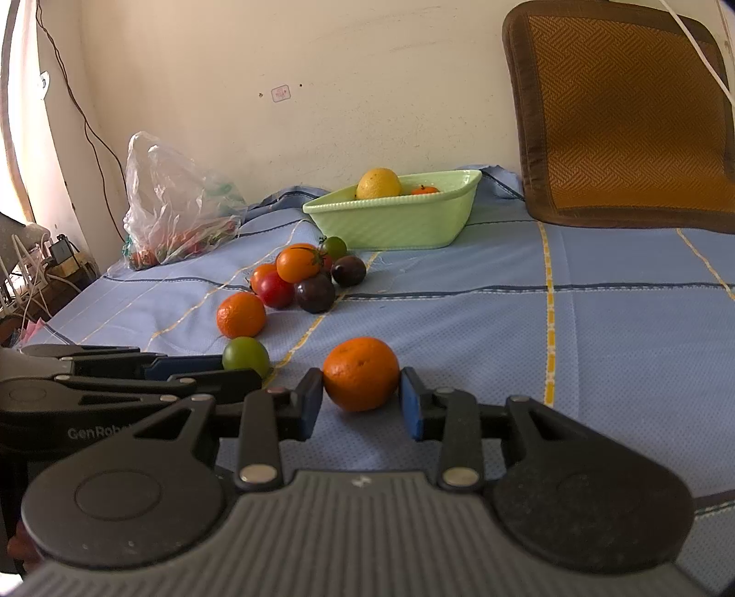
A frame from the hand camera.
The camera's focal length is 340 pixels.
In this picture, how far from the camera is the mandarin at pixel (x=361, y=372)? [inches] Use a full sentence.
The z-distance from the camera to the mandarin at pixel (x=361, y=372) is 5.3 inches.

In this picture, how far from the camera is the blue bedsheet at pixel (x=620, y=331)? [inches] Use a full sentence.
The z-distance from the camera to the blue bedsheet at pixel (x=620, y=331) is 6.1 inches.

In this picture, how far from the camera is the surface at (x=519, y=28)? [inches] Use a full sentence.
The z-distance from the camera to the surface at (x=519, y=28) is 11.4 inches.

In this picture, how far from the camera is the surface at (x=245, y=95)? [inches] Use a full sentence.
The z-distance from the camera to the surface at (x=245, y=95) is 19.5 inches.

